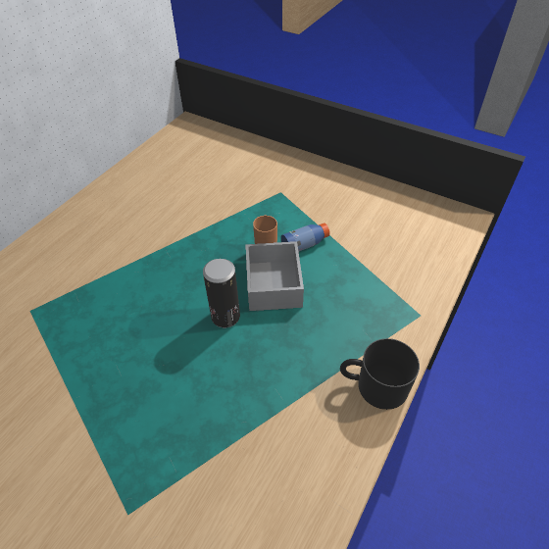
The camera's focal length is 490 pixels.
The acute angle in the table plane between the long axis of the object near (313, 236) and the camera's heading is 64°.
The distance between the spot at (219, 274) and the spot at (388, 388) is 31.6cm.
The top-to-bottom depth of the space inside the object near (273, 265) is 4.9cm.
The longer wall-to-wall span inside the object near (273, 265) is 10.9cm.
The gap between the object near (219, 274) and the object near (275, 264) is 1.9cm.
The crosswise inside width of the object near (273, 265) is 8.9cm.
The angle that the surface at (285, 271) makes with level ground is 0°.
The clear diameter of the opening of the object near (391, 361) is 8.2cm.
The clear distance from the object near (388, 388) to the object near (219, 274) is 20.8cm.
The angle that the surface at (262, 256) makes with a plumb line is 0°.
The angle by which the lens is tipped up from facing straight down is 41°.
